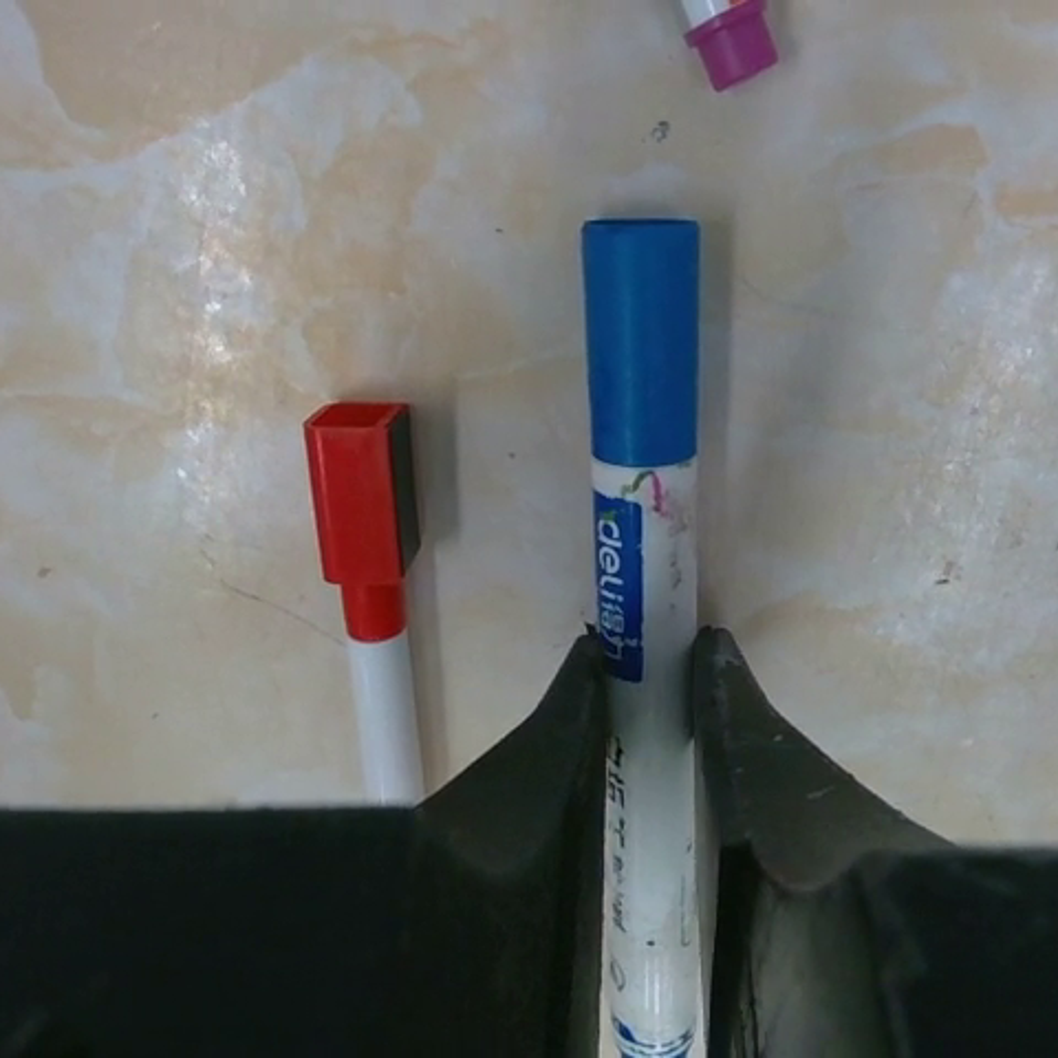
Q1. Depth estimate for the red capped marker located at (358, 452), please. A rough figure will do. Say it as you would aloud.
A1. five inches

